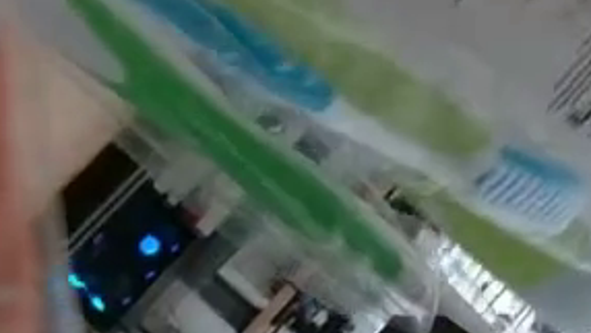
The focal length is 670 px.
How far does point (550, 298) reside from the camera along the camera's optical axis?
0.707ft

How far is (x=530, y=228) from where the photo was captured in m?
0.20

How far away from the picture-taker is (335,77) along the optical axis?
22.0cm

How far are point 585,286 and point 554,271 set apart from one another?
11 mm

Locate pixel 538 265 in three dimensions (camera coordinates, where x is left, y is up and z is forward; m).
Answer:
(-0.080, -0.033, 0.213)

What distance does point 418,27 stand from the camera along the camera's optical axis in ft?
0.69

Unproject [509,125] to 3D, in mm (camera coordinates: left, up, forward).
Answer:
(-66, 13, 202)

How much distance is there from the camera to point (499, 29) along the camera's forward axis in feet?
0.67

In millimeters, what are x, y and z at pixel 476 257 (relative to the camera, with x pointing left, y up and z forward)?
(-64, -32, 231)

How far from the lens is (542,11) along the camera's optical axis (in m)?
0.21

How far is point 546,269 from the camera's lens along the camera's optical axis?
0.21 m

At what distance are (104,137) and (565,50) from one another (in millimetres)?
202

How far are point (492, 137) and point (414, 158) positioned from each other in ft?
0.08

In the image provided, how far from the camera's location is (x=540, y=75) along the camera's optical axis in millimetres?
200

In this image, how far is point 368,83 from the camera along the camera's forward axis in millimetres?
217
